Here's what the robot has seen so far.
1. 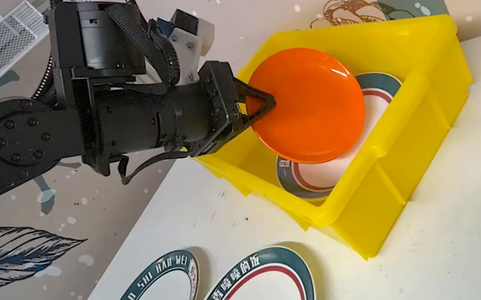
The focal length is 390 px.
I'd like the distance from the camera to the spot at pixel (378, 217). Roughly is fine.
36 centimeters
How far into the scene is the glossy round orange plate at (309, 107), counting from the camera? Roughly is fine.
50 centimeters
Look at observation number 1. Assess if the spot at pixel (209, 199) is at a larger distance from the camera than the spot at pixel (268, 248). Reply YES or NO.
YES
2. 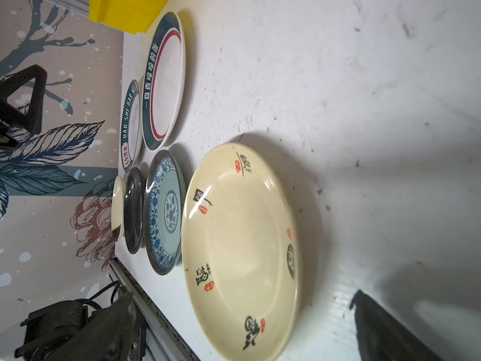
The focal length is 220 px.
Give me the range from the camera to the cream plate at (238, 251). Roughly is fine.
18 centimeters
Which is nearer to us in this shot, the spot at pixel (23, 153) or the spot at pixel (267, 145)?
the spot at pixel (267, 145)
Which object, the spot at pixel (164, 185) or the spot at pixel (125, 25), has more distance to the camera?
the spot at pixel (125, 25)
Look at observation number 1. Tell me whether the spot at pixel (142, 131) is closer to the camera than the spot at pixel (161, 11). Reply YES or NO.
YES
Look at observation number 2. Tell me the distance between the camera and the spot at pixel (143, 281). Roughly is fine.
41 centimeters
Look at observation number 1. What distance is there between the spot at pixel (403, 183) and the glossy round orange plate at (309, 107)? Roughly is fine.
17 centimeters
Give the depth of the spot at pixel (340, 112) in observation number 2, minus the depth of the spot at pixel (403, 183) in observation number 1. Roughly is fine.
-25 centimeters
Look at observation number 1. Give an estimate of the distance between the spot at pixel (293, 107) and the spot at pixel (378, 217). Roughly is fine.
19 centimeters
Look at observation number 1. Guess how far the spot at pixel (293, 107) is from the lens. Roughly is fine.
50 centimeters
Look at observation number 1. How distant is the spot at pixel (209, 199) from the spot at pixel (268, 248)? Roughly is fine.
23 centimeters
